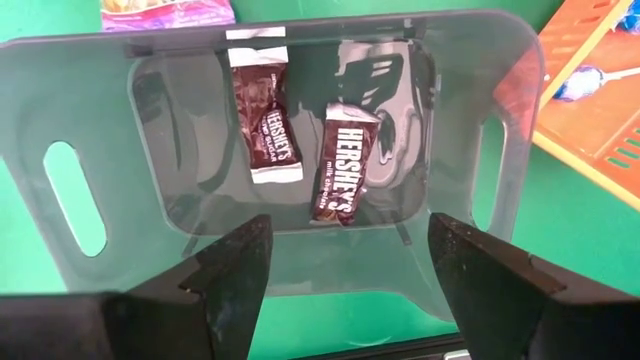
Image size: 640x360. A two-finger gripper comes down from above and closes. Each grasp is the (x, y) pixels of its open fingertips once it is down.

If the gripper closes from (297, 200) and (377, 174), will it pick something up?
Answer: Yes

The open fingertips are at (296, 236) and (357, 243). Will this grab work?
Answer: No

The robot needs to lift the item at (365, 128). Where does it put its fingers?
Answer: [[301, 154], [379, 172]]

